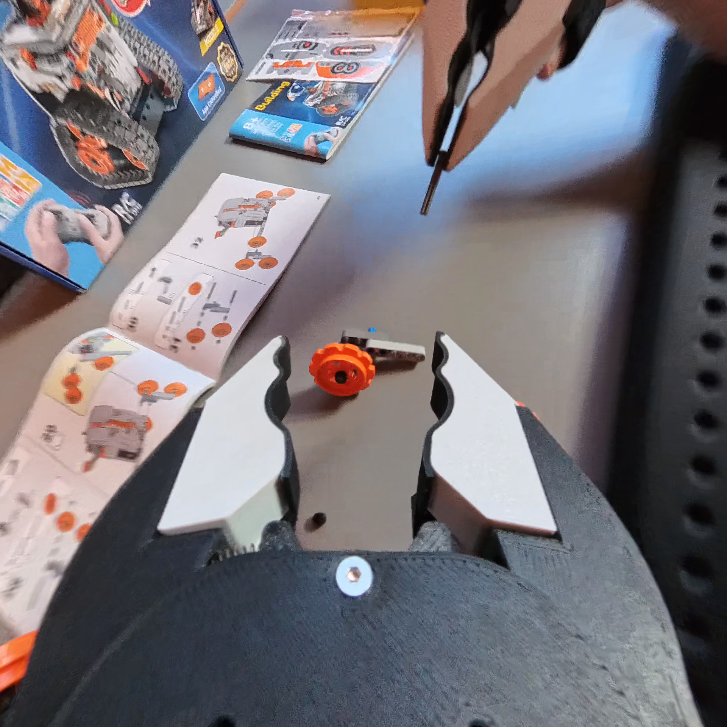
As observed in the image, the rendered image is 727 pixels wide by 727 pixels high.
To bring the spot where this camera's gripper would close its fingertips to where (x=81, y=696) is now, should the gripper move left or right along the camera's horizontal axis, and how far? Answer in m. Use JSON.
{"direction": "left", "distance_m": 0.036}

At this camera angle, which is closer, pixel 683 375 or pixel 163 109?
pixel 683 375

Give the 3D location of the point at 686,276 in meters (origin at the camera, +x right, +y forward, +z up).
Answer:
(0.178, 0.168, 0.048)

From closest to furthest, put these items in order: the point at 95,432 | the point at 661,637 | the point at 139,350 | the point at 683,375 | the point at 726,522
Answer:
the point at 661,637
the point at 726,522
the point at 683,375
the point at 95,432
the point at 139,350

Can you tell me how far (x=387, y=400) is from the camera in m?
0.197

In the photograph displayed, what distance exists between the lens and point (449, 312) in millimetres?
211

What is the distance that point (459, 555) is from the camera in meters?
0.052

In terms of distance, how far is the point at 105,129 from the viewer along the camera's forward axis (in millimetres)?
257

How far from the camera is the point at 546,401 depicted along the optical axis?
0.591 feet

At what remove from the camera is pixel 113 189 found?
0.905ft

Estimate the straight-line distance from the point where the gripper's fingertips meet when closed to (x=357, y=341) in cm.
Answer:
5.0

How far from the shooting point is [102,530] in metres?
0.061

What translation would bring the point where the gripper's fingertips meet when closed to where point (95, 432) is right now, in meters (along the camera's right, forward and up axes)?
(-0.187, 0.061, -0.063)

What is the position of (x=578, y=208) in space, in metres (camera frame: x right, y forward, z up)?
(0.155, 0.220, 0.112)

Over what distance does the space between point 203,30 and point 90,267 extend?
0.262 metres

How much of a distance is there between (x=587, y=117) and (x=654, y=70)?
7.1cm

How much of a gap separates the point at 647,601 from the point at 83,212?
393 mm

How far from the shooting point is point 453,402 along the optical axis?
0.092 meters

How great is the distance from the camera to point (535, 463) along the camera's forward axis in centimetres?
7.3

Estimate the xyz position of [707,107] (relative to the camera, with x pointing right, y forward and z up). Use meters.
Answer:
(0.230, 0.204, 0.171)

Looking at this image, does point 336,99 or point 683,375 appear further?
point 336,99

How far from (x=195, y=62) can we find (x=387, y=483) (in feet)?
1.424

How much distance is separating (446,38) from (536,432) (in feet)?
0.578

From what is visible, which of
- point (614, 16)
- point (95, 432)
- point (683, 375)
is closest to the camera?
point (683, 375)

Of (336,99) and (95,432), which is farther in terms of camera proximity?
(336,99)

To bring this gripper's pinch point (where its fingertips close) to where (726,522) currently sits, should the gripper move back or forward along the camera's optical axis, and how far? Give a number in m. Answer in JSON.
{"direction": "back", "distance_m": 0.021}

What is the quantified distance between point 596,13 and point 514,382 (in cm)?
17.6
